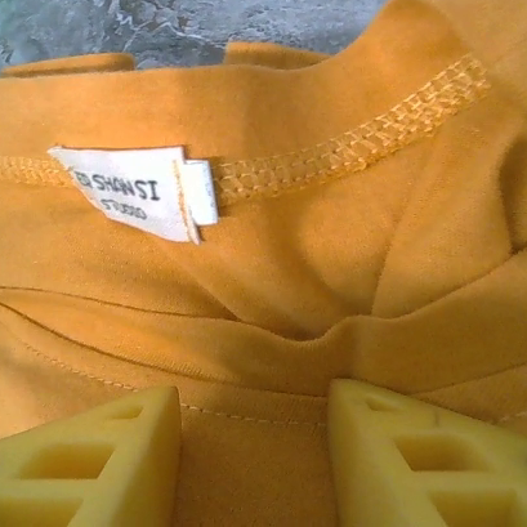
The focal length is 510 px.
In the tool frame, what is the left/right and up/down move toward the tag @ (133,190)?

It's 2.5 cm to the left and 3.4 cm up.

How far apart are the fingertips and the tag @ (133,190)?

Looks like 4.9 cm.

